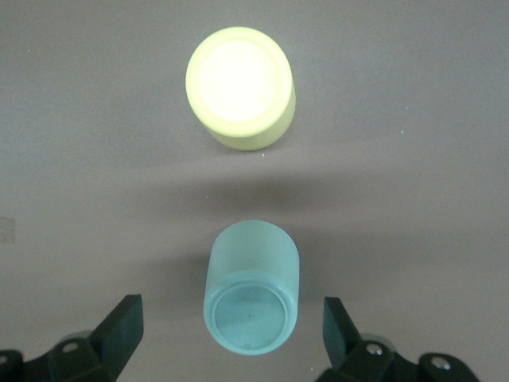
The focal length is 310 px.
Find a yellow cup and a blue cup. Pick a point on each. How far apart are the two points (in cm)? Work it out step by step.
Yellow cup: pixel (239, 81), depth ≈ 15.9 cm
Blue cup: pixel (251, 290), depth ≈ 17.8 cm
Gap in the image plane ≈ 11.4 cm
Depth gap = 17.8 - 15.9 = 1.9 cm
Distance = √(gap in the image plane² + depth gap²) = √(11.4² + 1.9²) = 11.6 cm
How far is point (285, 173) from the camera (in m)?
0.249
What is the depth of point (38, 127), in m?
0.249
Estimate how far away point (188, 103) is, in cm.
24.2
